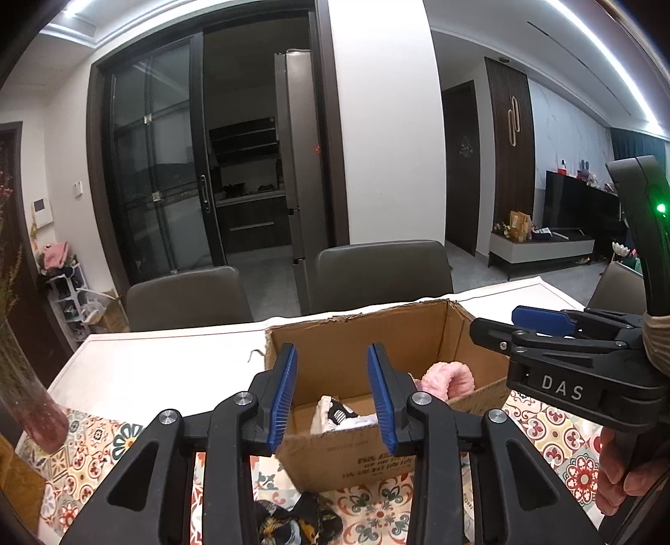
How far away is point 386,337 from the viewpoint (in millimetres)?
314

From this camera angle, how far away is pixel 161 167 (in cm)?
114.2

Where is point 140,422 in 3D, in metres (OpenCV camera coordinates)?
(-0.327, 0.234, 0.300)

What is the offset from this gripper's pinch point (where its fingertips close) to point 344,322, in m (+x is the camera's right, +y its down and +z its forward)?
(0.015, 0.008, 0.163)

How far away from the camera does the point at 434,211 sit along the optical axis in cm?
136.7

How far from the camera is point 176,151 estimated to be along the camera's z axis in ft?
3.679

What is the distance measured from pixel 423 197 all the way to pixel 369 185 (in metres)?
0.321

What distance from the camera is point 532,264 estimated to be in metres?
2.088

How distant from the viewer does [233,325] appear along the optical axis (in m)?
0.570

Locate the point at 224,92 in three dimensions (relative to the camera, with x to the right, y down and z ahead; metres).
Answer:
(-1.399, -2.497, 2.430)

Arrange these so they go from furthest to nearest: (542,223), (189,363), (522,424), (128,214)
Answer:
1. (542,223)
2. (128,214)
3. (189,363)
4. (522,424)

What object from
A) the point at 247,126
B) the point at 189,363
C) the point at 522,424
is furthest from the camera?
the point at 247,126

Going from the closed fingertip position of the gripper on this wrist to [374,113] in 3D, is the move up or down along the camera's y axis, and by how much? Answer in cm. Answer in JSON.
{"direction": "up", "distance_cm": 91.2}

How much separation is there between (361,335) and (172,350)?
1.451 ft

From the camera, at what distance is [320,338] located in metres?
0.298

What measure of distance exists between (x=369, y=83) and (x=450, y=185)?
95.82 inches

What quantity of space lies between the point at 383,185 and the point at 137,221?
1.503 meters

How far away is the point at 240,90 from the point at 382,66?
2.472 meters

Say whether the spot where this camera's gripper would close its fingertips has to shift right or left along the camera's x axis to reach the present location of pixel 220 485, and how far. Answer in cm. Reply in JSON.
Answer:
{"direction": "left", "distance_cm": 2.7}

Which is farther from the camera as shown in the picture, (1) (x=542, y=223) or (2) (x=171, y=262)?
(1) (x=542, y=223)

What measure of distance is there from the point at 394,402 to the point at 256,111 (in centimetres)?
354.7

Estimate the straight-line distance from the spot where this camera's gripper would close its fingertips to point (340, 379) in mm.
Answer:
221

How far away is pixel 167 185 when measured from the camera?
1.199 metres

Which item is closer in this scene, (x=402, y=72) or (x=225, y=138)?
(x=402, y=72)

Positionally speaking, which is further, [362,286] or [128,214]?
[128,214]

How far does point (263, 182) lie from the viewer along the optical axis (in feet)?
10.482

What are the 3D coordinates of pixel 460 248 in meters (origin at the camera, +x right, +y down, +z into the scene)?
(1.670, -0.479, 3.042)
